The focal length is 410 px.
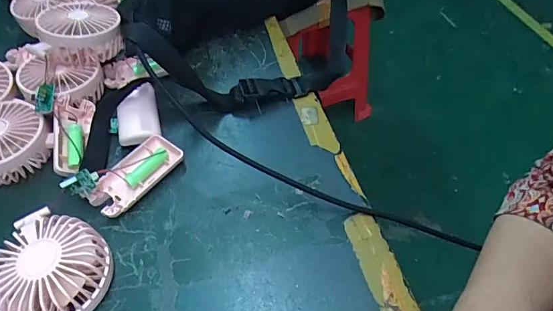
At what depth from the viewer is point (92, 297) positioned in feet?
1.051

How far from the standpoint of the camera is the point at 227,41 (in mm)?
546

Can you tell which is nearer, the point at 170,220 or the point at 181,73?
the point at 170,220

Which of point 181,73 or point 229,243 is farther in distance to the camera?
point 181,73

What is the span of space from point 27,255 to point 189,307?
0.131m

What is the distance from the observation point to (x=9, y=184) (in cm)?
40.8

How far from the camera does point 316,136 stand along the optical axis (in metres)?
0.437

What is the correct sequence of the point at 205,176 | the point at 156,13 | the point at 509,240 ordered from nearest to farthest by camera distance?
the point at 509,240, the point at 205,176, the point at 156,13

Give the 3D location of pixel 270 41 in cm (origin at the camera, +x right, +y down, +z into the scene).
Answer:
(-0.9, -15.2, 54.2)

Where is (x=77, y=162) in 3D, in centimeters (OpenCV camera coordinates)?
(-19.4, 0.7, 39.4)

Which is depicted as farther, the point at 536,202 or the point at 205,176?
the point at 205,176

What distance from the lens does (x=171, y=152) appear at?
1.380 ft

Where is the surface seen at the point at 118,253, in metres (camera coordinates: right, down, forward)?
(-0.140, 0.087, 0.362)

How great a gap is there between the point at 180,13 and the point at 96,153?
0.204 meters

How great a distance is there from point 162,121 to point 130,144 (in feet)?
0.151

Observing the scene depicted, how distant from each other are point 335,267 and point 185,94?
26.4cm

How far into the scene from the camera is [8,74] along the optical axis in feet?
1.512

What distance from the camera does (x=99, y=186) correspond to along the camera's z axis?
396 millimetres

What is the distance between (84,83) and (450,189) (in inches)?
60.45

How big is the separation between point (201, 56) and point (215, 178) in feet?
0.629

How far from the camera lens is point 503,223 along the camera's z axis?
1.052 feet

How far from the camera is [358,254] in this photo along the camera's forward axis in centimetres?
35.7

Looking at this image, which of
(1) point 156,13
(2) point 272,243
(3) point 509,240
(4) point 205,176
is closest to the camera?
(3) point 509,240
